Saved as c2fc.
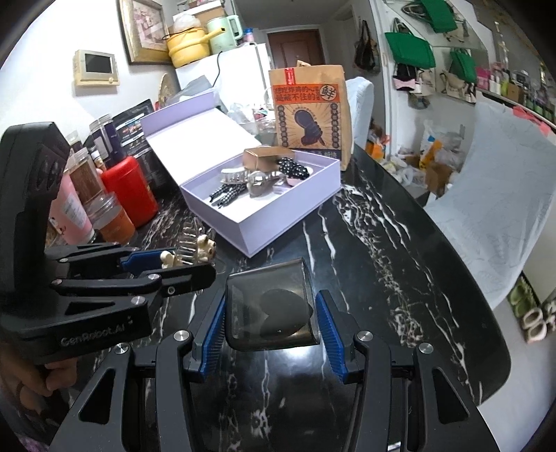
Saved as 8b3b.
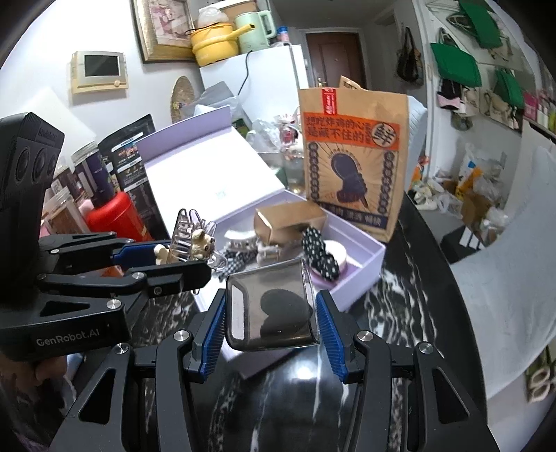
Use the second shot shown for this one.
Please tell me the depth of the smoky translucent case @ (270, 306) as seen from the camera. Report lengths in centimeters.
10
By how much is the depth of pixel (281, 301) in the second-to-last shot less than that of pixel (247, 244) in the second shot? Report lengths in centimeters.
22
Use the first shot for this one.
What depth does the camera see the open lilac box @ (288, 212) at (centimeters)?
31
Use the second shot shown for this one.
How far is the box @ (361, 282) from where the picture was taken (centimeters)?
24
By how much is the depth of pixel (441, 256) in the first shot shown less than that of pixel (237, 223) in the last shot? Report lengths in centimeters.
15
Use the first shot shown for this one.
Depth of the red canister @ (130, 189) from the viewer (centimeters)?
38
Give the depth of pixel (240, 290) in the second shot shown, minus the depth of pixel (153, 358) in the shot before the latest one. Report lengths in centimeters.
4
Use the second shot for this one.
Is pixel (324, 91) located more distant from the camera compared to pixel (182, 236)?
Yes
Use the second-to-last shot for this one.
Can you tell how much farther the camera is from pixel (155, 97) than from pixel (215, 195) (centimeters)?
38
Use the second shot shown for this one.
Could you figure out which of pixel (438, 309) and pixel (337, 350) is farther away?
pixel (438, 309)
